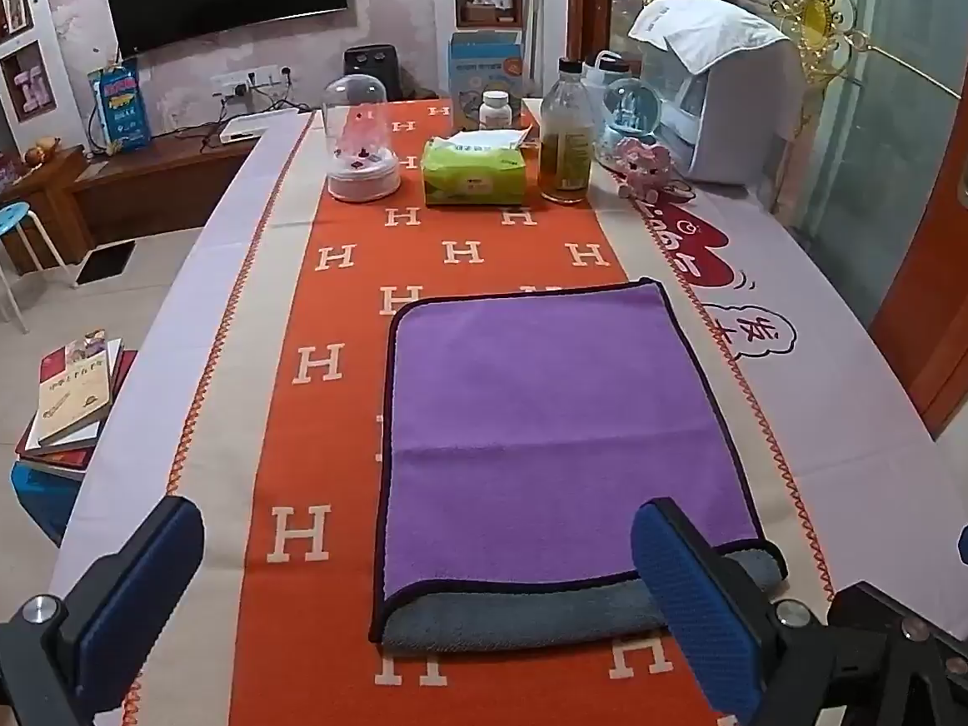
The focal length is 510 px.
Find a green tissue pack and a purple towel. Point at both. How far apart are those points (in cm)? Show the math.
Green tissue pack: at (472, 166), depth ~ 63.7 cm
Purple towel: at (537, 415), depth ~ 41.9 cm
Gap in the image plane ~ 29.8 cm
Depth gap = 63.7 - 41.9 = 21.8 cm
Straight-line distance = sqrt(gap in the image plane**2 + depth gap**2) = sqrt(29.8**2 + 21.8**2) = 36.9 cm
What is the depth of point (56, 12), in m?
1.63
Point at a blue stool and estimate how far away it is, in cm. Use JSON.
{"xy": [5, 219], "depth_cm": 160.1}
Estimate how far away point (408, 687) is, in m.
0.28
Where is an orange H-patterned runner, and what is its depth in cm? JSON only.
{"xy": [269, 715], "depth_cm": 26.3}
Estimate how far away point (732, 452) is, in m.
0.37
